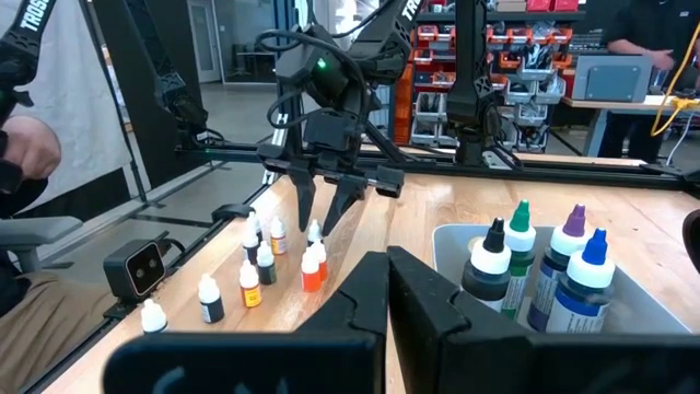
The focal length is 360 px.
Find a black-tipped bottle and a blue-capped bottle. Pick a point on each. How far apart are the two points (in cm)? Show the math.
Black-tipped bottle: at (487, 275), depth: about 26.6 cm
Blue-capped bottle: at (584, 288), depth: about 24.6 cm
Offset in the image plane: about 6.1 cm
Depth offset = 26.6 - 24.6 = 2.0 cm
Total distance = sqrt(offset in the image plane^2 + depth offset^2) = sqrt(6.1^2 + 2.0^2) = 6.4 cm
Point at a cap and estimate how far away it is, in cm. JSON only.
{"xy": [266, 258], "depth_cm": 37.0}
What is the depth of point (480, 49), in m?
0.59
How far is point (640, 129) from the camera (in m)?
2.03
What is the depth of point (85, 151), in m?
2.07
